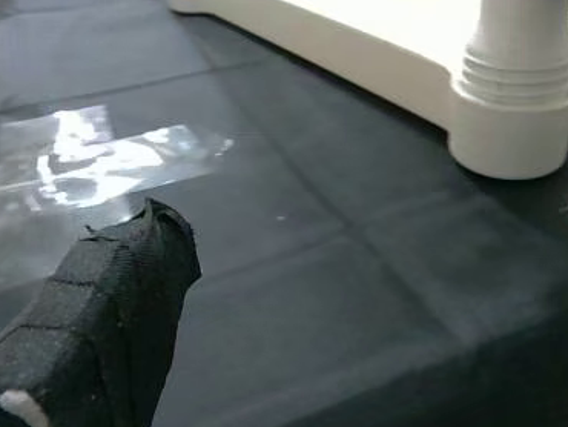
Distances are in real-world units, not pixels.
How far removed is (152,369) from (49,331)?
20mm

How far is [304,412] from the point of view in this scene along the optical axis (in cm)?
17.5

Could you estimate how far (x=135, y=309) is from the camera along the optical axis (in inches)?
3.29

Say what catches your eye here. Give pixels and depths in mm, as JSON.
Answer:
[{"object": "corner socket", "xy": [513, 108], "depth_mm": 238}]

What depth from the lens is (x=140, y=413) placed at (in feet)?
0.28

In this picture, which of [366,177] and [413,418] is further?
[366,177]

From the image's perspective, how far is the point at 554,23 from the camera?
22.1 cm

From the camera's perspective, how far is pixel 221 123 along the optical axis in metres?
0.32

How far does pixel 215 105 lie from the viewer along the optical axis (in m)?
0.34

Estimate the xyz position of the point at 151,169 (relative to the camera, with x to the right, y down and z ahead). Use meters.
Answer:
(-0.060, -0.020, 0.288)

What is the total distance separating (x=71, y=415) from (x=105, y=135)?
0.876ft

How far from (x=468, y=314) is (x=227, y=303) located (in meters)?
0.08

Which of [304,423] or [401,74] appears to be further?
[401,74]

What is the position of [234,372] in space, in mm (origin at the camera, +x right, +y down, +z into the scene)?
(-14, 46, 187)

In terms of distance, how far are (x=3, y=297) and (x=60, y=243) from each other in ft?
0.10

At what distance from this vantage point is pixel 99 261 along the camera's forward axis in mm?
83

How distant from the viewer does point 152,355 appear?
8.8cm

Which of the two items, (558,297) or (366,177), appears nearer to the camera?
(558,297)
